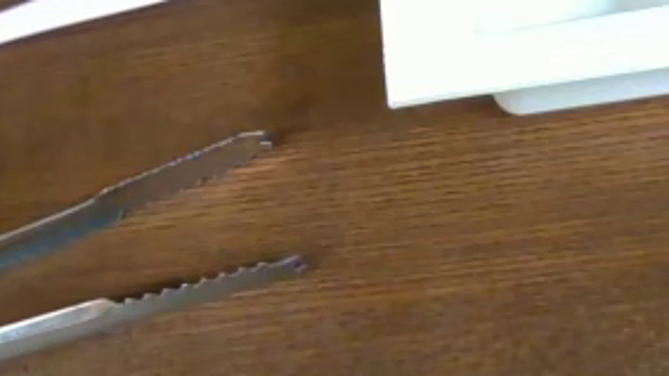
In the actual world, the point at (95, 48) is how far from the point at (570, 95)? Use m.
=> 0.153 m
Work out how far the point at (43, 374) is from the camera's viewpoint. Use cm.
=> 20.5 cm
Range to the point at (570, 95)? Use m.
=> 0.199 m
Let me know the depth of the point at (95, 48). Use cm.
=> 25.8 cm
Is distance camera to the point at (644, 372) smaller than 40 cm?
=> Yes
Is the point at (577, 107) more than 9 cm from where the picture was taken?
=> Yes
